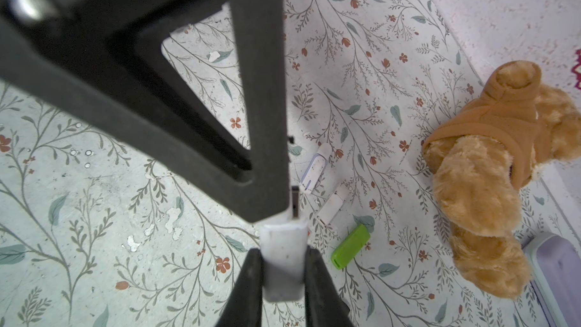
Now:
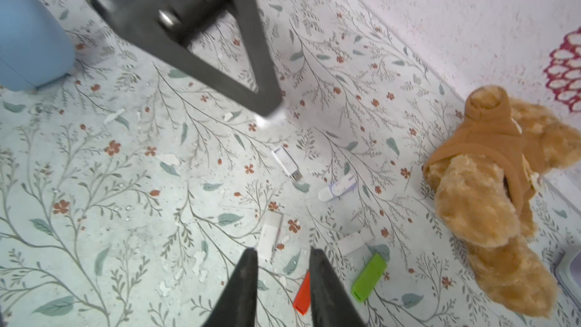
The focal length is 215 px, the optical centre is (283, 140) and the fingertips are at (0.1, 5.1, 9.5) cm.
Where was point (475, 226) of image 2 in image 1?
[475, 215]
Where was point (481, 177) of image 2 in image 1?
[491, 164]
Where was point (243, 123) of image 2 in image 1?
[232, 68]
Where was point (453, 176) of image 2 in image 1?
[460, 158]
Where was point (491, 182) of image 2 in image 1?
[501, 171]
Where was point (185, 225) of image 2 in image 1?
[158, 179]
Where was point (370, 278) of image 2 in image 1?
[351, 248]
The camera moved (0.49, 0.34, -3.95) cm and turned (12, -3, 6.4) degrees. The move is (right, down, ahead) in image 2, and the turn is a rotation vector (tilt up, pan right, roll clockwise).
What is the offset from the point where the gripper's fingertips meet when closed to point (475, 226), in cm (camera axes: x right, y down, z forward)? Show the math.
Same point in image 1: (475, 215)
Lens distortion: small
Corrected for the turn = (475, 215) rotated by (-12, 3, -6.4) degrees = (527, 249)
Disparity in x = 527 - 475 = 52 px
Pixels from centre = 527 - 283 = 244 px
Depth = (focal length · move right - pixels from centre · move ahead) / disparity = (215 · 0.49 - 244 · (-3.95)) / 52 = (105.35 - (-963.8)) / 52 = 1069.15 / 52 = 20.6 cm
Right of the camera ≈ 18.5 cm
Down from the camera ≈ 7.7 cm
From the fingertips = (right, down, depth) - fingertips = (18.5, 7.7, 20.6) - (0.1, 5.1, 9.5) = (18.4, 2.6, 11.1) cm
Is that point where the fingertips would close? no
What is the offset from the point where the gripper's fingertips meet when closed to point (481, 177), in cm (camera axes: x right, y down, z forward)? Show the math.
Same point in image 1: (491, 164)
Lens distortion: small
Corrected for the turn = (491, 164) rotated by (-12, 3, -6.4) degrees = (526, 187)
Disparity in x = 526 - 481 = 45 px
Pixels from centre = 526 - 283 = 243 px
Depth = (focal length · move right - pixels from centre · move ahead) / disparity = (215 · 0.49 - 243 · (-3.95)) / 45 = (105.35 - (-959.85)) / 45 = 1065.2 / 45 = 23.7 cm
Right of the camera ≈ 22.0 cm
Down from the camera ≈ 3.8 cm
From the fingertips = (right, down, depth) - fingertips = (22.0, 3.8, 23.7) - (0.1, 5.1, 9.5) = (21.9, -1.3, 14.2) cm
Is that point where the fingertips would close? no
